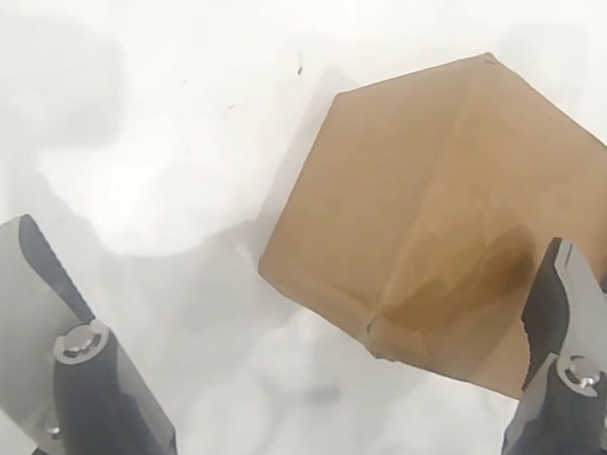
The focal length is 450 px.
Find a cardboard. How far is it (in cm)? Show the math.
Pixel: (436, 187)
Edges: (367, 347), (535, 91)
Size in pixels = √((535 − 367)² + (347 − 91)²) = 306 px
Actual size ≈ 8.4 cm
Distance = focal length × actual size / size in pixels = 450 × 8.4 / 306 = 12.4 cm
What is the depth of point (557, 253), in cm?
11.1
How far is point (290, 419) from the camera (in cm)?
18.9
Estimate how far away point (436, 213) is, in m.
0.11
